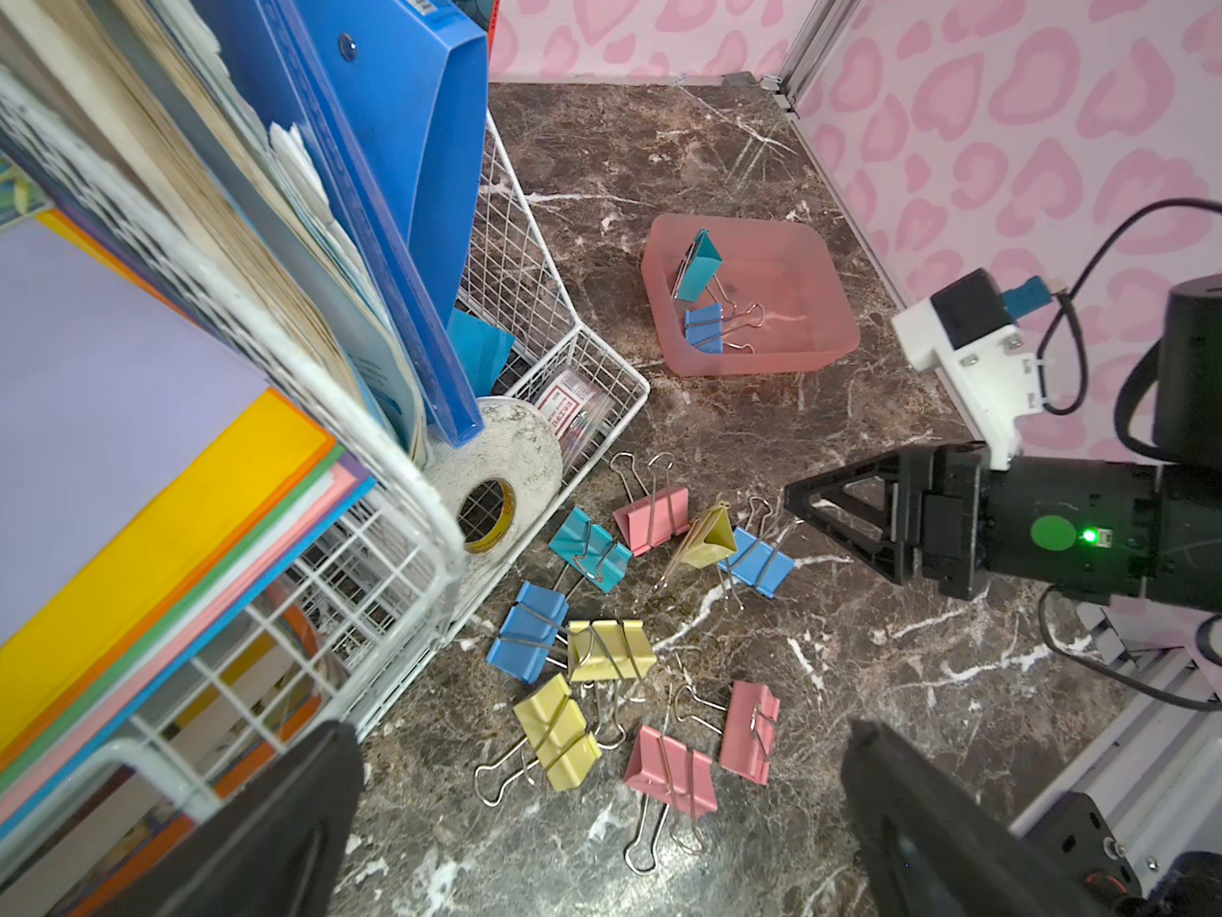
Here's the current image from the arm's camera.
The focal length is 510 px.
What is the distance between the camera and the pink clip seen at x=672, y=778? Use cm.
30.3 cm
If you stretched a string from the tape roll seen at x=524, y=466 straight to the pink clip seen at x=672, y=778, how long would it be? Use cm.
19.3 cm
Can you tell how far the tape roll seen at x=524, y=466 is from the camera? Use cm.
29.3 cm
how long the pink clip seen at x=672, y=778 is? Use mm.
56 mm
